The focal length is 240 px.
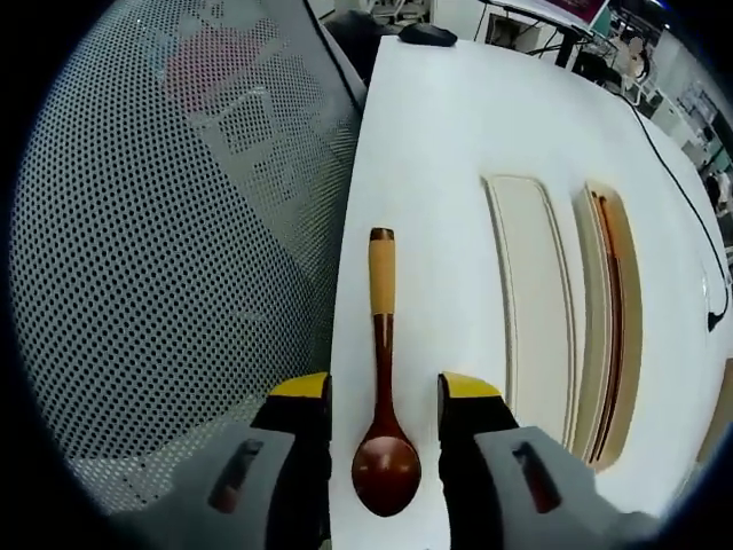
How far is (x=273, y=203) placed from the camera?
14.1 centimetres

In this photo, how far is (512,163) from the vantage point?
0.564 ft

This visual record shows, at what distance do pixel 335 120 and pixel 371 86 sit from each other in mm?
88

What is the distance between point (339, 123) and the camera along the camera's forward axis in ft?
0.64

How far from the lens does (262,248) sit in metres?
0.14

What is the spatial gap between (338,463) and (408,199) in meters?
0.18

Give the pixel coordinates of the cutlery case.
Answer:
(607,332)

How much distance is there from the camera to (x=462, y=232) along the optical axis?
15.5 cm

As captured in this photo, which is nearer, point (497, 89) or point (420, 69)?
point (497, 89)

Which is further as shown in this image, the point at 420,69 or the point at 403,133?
the point at 420,69

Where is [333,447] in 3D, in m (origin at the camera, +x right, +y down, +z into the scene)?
(-0.027, 0.109, 0.116)

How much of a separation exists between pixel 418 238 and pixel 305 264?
0.08 m

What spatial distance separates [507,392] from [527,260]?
0.289 ft

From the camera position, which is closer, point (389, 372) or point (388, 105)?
point (389, 372)

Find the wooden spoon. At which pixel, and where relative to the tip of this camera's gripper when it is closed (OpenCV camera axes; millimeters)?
(381,378), offset (-10, 7, -1)

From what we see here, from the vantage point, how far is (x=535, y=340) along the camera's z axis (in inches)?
4.99

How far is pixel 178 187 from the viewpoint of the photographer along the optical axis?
85mm

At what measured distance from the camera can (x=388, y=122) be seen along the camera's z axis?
0.20 m

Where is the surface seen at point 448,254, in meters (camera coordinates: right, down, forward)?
(0.044, -0.008, 0.151)
